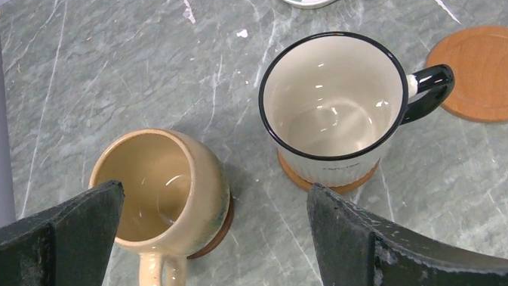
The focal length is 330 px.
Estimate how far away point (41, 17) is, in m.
0.472
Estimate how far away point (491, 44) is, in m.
0.279
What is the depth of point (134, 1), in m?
0.427
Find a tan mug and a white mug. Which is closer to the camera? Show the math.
Tan mug: pixel (160, 188), depth ≈ 30.4 cm
White mug: pixel (334, 97), depth ≈ 27.3 cm
Depths: 27.3 < 30.4
Closer: white mug
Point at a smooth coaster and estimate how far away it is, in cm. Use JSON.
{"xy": [488, 70], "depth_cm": 27.3}
